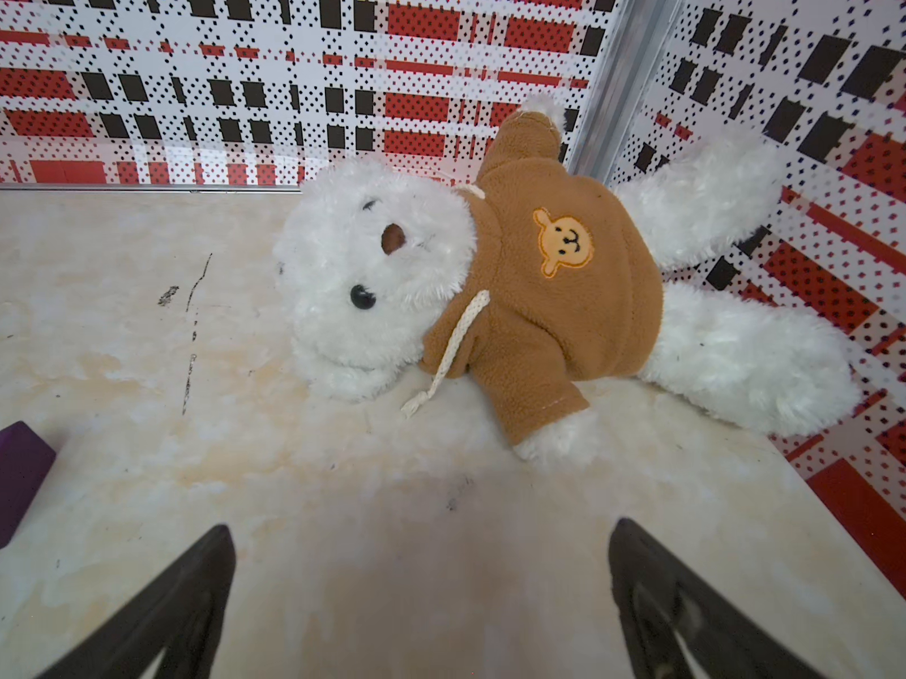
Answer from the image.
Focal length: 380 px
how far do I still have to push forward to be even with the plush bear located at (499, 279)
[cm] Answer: Around 13 centimetres
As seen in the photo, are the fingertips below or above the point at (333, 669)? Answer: Above
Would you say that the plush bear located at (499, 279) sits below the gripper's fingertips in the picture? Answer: No
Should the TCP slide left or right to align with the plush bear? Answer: Right
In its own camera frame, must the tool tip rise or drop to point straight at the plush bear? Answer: Up
